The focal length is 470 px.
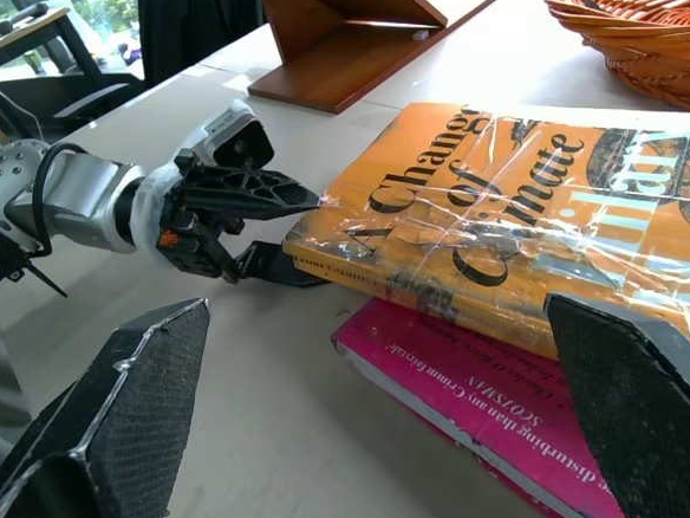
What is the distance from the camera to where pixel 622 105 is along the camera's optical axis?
1.192 feet

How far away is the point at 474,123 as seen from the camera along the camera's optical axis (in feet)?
0.979

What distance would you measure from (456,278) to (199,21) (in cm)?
104.0

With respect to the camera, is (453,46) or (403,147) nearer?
(403,147)

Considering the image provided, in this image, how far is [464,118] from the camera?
12.01 inches

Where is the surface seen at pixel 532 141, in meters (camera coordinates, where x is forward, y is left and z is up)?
(0.266, -0.107, 0.067)

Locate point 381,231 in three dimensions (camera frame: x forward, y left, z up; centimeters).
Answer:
(24.9, -1.9, 1.5)

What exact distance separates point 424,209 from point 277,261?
0.111 meters

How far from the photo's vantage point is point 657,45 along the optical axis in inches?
12.93

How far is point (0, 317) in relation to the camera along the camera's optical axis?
35.8cm

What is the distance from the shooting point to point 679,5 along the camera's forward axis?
426mm

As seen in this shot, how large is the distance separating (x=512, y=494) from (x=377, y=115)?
357 millimetres

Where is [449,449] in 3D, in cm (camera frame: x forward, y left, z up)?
(20.5, -4.6, -8.4)

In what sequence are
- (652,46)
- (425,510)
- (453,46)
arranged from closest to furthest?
(425,510) < (652,46) < (453,46)

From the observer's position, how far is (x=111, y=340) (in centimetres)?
7.3

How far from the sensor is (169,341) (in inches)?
3.14

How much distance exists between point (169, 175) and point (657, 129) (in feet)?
0.895

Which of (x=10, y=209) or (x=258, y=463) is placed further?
(x=10, y=209)

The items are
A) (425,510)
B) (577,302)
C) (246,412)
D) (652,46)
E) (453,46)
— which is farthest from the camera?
(453,46)

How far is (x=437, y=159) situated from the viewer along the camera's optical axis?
28.1 cm

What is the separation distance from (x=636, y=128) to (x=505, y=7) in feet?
1.359

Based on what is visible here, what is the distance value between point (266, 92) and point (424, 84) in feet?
0.614

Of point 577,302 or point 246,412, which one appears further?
point 246,412
